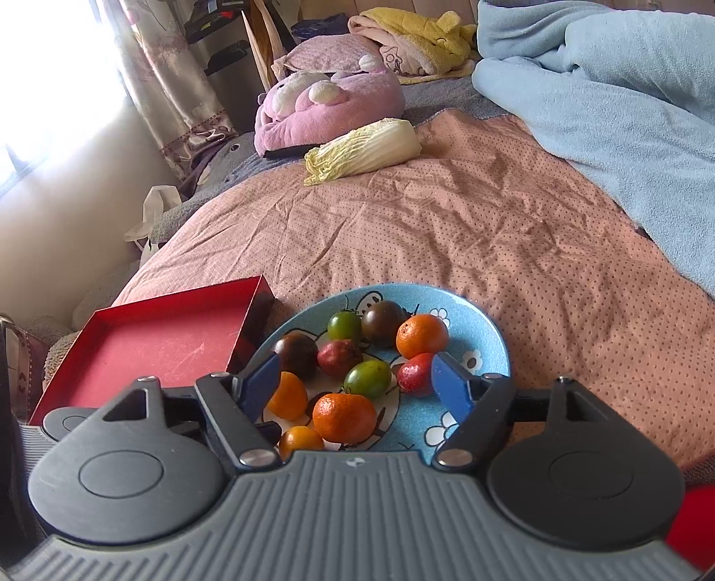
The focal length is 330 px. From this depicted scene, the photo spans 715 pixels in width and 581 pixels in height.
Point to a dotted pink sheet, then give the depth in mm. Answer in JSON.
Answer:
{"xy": [469, 233], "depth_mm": 334}

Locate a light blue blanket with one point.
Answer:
[626, 112]

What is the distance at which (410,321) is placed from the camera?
0.239m

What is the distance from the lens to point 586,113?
0.302m

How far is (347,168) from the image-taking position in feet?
1.729

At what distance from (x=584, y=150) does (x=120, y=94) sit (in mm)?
1916

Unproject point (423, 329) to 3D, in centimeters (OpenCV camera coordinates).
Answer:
(4.7, 3.4, 22.9)

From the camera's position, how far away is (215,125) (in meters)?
1.431

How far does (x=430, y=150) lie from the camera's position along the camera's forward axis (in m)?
0.517

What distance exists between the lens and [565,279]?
9.47 inches

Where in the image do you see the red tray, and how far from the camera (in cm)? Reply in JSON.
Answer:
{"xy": [170, 340], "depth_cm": 35.4}

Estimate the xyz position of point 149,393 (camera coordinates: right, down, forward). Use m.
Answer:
(-0.055, 0.030, 0.073)

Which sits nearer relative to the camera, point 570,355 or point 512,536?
point 512,536

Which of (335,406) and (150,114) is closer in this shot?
(335,406)

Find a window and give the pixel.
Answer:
[49, 85]

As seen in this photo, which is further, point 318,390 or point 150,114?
point 150,114

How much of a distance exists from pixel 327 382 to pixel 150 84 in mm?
1768

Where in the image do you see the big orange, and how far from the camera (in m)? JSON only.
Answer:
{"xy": [344, 417], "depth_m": 0.194}

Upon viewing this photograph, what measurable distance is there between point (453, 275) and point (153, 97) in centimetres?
174.3

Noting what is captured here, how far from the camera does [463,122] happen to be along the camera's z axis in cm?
49.8

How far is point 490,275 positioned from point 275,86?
2.430 ft

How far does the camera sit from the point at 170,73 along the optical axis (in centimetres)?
120.8
